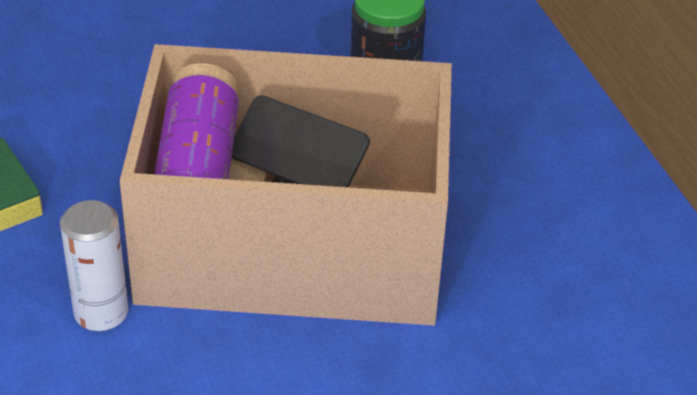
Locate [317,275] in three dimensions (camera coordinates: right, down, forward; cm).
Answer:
(-3.0, 7.5, 143.5)

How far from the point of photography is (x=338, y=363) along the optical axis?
143.6cm

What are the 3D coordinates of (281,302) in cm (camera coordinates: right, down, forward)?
(-6.6, 10.3, 146.6)

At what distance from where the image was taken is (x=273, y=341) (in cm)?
145.3

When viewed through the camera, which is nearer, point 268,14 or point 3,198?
point 3,198

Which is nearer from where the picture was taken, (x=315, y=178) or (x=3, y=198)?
(x=315, y=178)

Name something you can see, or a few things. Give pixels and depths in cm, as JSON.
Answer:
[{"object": "jar", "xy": [199, 123], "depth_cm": 141.3}]

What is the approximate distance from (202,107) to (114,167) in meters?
0.235

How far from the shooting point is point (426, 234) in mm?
1387

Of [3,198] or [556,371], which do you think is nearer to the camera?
[556,371]

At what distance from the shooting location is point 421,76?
59.03 inches

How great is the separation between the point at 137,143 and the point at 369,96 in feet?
0.840

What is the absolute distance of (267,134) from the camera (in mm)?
1466

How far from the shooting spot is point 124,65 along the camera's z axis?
174.8cm

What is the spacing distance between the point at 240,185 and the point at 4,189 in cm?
31.4

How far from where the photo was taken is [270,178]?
1.612m

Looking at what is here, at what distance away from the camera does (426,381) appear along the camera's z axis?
1424mm

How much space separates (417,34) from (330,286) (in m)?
0.380
